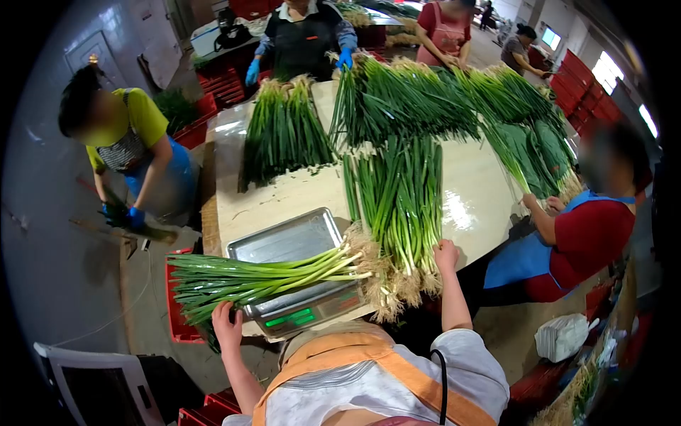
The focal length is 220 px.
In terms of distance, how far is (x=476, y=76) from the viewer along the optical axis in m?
1.19

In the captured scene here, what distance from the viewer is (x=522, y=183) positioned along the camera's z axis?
2.827ft

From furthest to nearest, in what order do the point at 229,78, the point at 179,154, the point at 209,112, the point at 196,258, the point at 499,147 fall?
the point at 229,78 > the point at 209,112 > the point at 499,147 > the point at 179,154 > the point at 196,258

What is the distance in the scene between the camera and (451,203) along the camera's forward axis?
0.83 meters

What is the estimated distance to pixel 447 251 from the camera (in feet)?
1.94

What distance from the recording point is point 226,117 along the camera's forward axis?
1.08m

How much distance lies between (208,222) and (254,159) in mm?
322

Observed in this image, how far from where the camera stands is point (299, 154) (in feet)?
2.85

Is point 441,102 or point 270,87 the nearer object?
point 441,102

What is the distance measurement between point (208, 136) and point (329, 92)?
2.367 feet

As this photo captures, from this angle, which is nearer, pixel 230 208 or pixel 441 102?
pixel 230 208

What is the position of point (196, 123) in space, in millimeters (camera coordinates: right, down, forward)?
(-1456, -921, 1833)

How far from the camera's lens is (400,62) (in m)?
1.19

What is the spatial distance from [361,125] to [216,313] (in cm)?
90.7

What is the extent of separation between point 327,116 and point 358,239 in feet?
2.32

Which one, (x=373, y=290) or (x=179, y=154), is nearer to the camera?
(x=373, y=290)

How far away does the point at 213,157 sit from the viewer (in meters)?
0.93

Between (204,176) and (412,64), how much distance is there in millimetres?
1385

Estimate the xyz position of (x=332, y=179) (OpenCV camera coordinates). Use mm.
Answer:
(-13, -125, 861)

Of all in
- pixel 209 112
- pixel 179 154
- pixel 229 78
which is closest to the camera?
pixel 179 154

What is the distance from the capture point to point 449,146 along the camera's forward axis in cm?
95.1

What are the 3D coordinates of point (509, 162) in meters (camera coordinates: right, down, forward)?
(0.968, -0.269, 0.913)

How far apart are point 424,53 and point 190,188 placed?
1841mm
